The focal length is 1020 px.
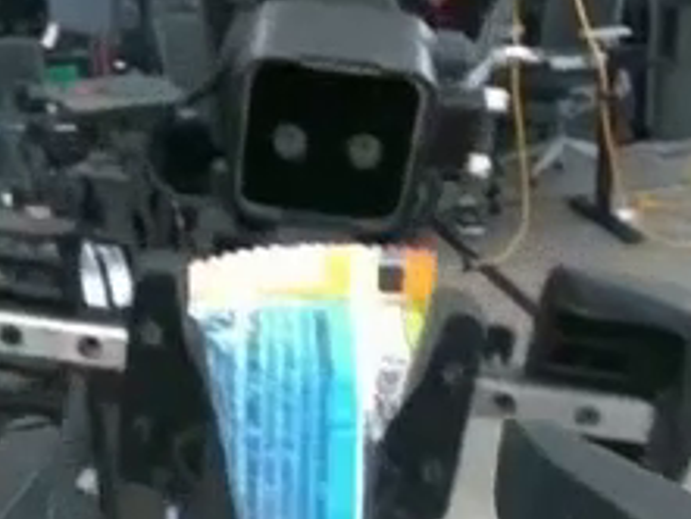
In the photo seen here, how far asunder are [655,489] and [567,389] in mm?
166

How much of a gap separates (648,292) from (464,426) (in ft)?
0.173

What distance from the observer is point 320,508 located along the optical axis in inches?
6.21

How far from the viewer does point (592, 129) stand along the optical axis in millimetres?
5699

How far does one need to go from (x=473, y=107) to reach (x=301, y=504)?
12.6 cm

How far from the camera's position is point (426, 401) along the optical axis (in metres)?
0.230

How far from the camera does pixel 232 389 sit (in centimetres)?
15.5

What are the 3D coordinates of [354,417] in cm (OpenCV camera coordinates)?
(0.1, 2.4, 15.7)

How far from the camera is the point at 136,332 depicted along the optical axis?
225 mm

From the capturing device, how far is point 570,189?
5.585 meters

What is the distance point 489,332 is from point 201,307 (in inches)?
4.24

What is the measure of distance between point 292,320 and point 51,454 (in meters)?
0.062

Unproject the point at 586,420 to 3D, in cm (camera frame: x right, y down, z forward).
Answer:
(5.7, 3.9, 25.5)

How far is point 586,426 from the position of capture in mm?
253

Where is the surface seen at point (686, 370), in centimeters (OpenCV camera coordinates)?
(7.7, 2.6, 24.7)

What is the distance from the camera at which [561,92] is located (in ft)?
17.197

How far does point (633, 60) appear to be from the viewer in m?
5.715

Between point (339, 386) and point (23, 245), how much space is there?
11.8 centimetres
